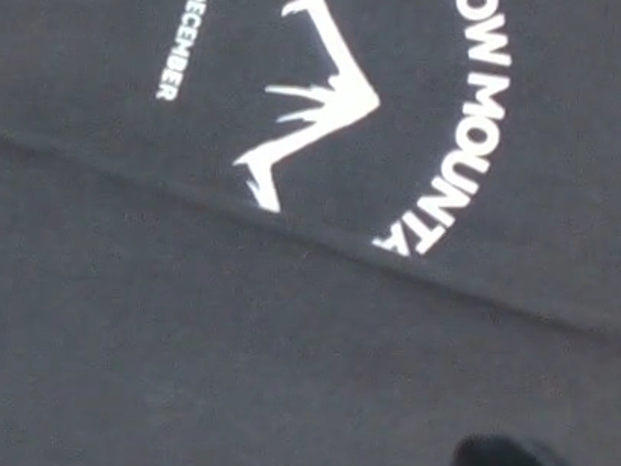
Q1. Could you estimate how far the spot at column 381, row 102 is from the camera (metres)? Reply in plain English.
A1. From the viewpoint of this photo, the spot at column 381, row 102 is 0.320 m away.

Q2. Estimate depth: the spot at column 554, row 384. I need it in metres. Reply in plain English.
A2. The z-distance from the camera to the spot at column 554, row 384 is 0.317 m.

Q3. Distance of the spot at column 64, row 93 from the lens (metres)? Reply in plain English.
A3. The distance between the lens and the spot at column 64, row 93 is 0.312 m.

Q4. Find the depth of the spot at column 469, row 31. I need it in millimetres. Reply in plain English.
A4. The estimated depth of the spot at column 469, row 31 from the camera is 323 mm.

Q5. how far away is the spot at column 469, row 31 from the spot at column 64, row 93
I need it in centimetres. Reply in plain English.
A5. The spot at column 64, row 93 and the spot at column 469, row 31 sit about 9.4 cm from each other.

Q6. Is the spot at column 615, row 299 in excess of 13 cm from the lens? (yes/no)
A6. yes

